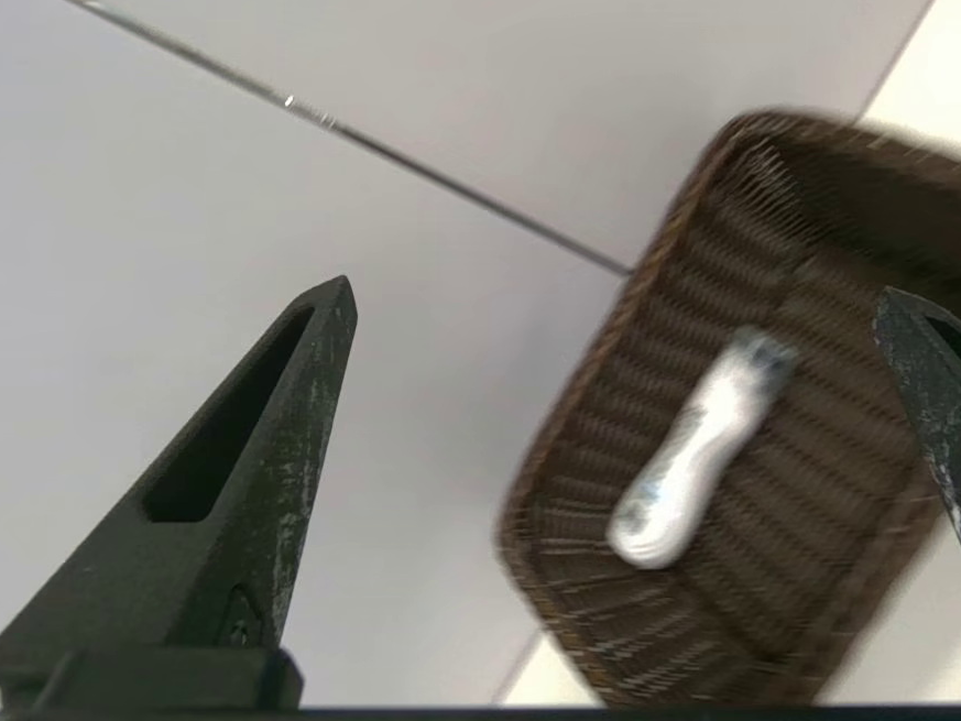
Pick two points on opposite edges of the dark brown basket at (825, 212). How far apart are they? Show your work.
Real size ~ 19.0 cm
Edges: (613, 313), (936, 515)
Size in the image = sqrt((936 - 613)**2 + (515 - 313)**2) = 381 px
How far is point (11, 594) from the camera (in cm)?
30.1
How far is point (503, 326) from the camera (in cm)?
38.1
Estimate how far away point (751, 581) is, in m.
0.398
